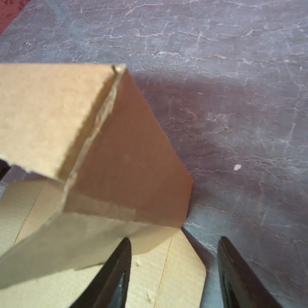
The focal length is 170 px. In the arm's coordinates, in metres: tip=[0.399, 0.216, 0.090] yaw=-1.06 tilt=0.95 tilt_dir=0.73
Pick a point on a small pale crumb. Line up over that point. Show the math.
Small pale crumb: at (237, 167)
Going straight down, the gripper lands at: (193, 243)
Gap right in the picture ≈ 0.049 m
Gap up in the picture ≈ 0.064 m
Picture right, in the arm's axes = (cos(yaw), sin(yaw)) = (cos(-1.06), sin(-1.06)) = (0.489, -0.872)
Picture up, in the arm's axes = (-sin(yaw), cos(yaw)) = (0.872, 0.489)
Move = gap right × picture right + gap up × picture up = 0.049 × (0.489, -0.872) + 0.064 × (0.872, 0.489) = (0.080, -0.011) m
New position = tip + move = (0.399, 0.216) + (0.080, -0.011) = (0.479, 0.205) m
Distance to move = √(0.080² + (-0.011)²) = 0.081 m
Already lined up (within 0.02 m)? 0.081 ≥ 0.02, so no
